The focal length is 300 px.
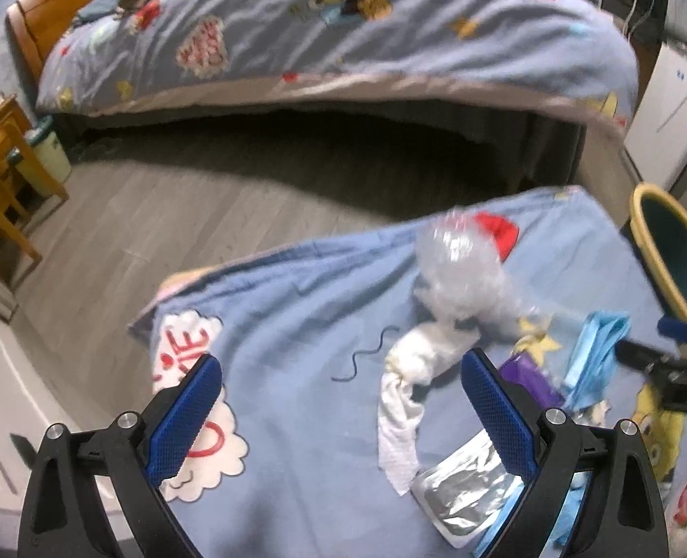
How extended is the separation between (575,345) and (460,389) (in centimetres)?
11.9

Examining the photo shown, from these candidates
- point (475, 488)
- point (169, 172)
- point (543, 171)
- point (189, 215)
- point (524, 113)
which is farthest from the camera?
point (169, 172)

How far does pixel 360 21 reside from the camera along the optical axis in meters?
0.361

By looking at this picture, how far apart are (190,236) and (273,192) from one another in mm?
207

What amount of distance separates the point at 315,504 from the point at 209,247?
52.4cm

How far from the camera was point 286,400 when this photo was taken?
0.196m

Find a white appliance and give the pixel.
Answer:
(671, 109)

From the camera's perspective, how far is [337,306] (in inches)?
8.82

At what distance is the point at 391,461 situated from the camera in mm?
172

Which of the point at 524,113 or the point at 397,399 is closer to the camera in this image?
the point at 397,399

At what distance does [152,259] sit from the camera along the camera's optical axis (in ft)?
1.835

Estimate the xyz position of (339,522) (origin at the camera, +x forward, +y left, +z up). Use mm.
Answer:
(151, 2, -160)

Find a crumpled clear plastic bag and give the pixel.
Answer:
[460,261]

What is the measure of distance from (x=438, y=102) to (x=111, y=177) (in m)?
0.982

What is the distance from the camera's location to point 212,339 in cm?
21.0

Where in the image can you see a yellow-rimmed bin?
(647,222)

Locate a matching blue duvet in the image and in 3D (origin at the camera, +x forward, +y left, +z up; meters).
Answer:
(343,36), at (0.386, 0.001, 0.407)

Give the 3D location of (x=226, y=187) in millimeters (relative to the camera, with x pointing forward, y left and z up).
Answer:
(648, 275, 212)

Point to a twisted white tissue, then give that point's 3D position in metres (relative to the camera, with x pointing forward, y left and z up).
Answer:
(406, 389), at (0.182, -0.040, -0.071)

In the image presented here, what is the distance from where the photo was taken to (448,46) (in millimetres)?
334

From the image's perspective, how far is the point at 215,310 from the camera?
0.736 feet

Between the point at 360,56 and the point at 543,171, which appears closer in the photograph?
the point at 360,56

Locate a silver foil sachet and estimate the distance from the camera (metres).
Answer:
[465,492], 0.154 metres
